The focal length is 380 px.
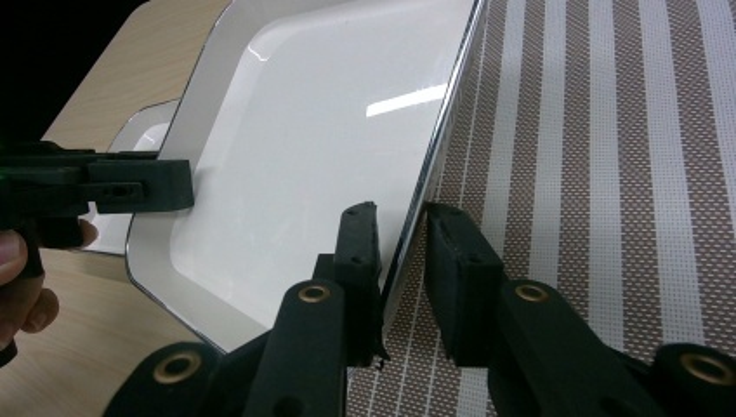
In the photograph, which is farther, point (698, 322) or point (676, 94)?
point (676, 94)

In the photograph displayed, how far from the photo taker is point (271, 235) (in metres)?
0.156

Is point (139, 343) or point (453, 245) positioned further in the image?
point (139, 343)

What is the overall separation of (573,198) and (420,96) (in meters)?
0.092

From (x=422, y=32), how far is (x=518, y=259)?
0.104 meters

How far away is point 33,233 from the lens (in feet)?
0.573

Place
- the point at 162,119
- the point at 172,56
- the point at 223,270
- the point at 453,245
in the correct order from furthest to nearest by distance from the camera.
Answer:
the point at 172,56 > the point at 162,119 > the point at 223,270 > the point at 453,245

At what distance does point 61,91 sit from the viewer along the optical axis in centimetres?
63.3

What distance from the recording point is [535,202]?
17.7 centimetres

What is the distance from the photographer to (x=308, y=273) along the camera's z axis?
0.133m

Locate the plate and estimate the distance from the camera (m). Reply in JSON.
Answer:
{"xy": [304, 146], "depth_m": 0.162}

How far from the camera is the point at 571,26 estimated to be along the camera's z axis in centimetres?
21.2

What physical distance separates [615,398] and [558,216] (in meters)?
0.136

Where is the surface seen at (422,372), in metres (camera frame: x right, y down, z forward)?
(0.024, 0.071, 0.163)

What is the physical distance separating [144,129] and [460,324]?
404 mm

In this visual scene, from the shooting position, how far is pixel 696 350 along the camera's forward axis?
0.185ft

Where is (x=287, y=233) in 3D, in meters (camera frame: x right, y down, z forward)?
(-0.031, 0.010, 0.149)

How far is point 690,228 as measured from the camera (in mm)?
146
